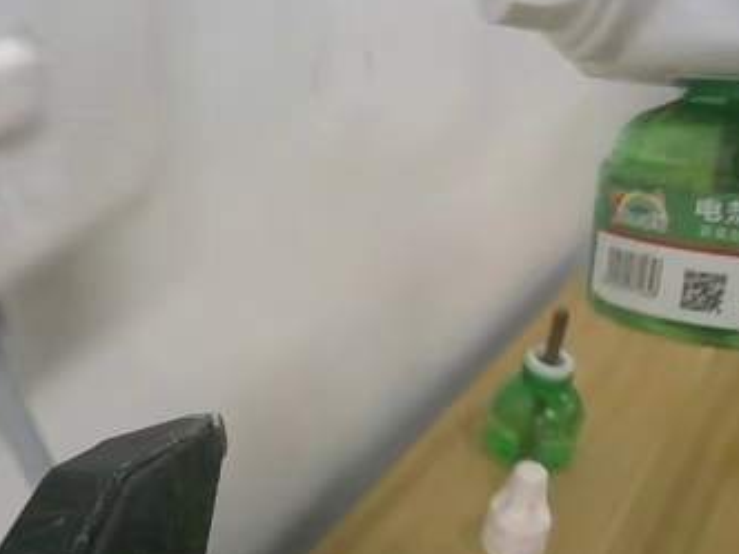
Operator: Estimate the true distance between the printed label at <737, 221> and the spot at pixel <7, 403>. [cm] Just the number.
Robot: 15.1
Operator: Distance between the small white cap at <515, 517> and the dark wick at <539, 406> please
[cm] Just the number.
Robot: 5.8
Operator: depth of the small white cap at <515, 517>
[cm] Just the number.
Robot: 31.1
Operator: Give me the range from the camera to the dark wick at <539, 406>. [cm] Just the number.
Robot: 35.4
